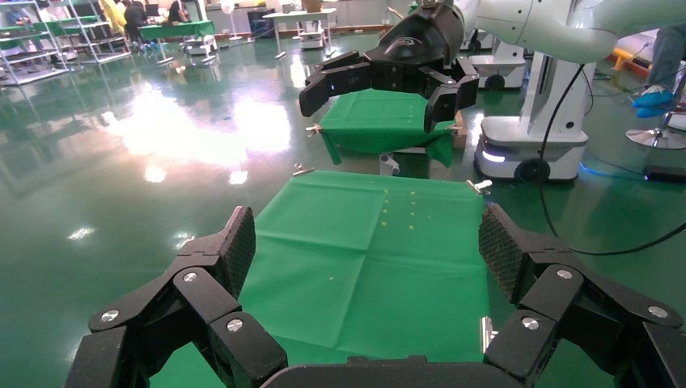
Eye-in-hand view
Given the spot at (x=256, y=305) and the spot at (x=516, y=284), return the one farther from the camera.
the spot at (x=256, y=305)

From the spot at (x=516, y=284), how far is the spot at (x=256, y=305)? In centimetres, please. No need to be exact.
51 centimetres

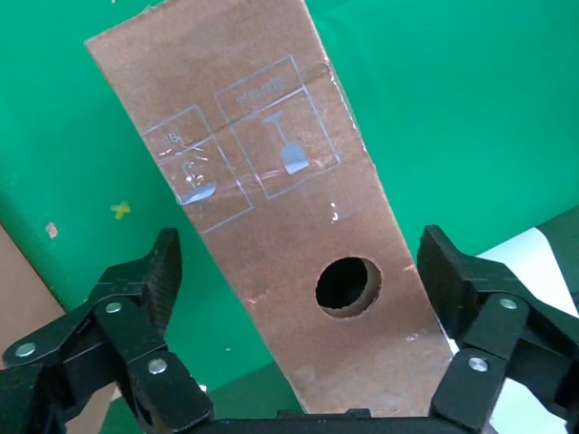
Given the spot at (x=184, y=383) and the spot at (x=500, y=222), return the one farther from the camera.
the spot at (x=500, y=222)

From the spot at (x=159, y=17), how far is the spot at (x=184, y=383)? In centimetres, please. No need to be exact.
9 centimetres

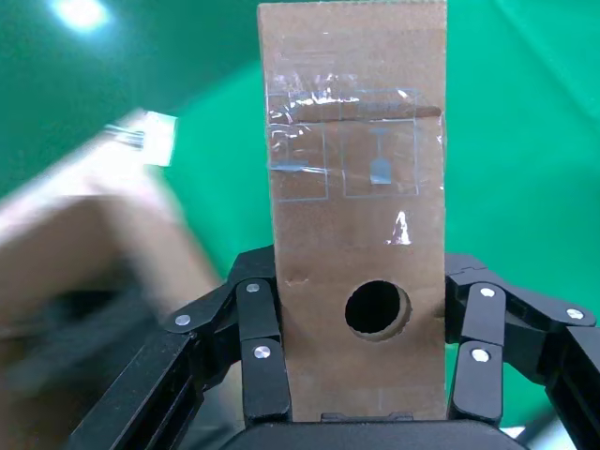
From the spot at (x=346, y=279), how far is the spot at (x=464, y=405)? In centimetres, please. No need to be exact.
5 centimetres

